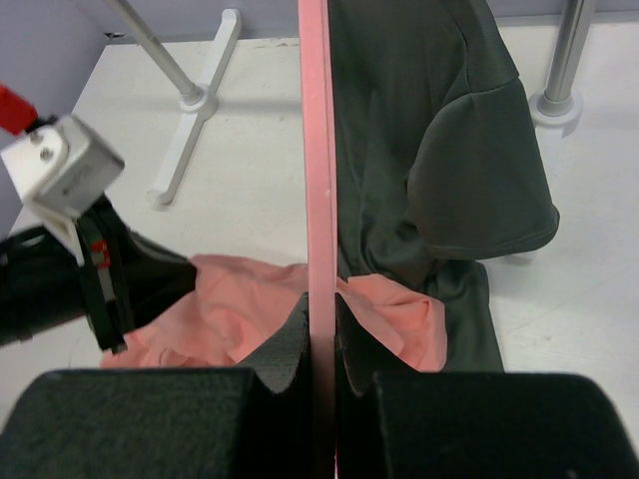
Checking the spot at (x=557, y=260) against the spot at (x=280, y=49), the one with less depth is the spot at (x=557, y=260).
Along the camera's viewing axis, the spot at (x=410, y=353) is 14.7 in out.
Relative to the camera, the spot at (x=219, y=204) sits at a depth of 22.5 in.
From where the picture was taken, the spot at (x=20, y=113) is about 8.0 in away.
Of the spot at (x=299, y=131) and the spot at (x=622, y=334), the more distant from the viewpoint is the spot at (x=299, y=131).
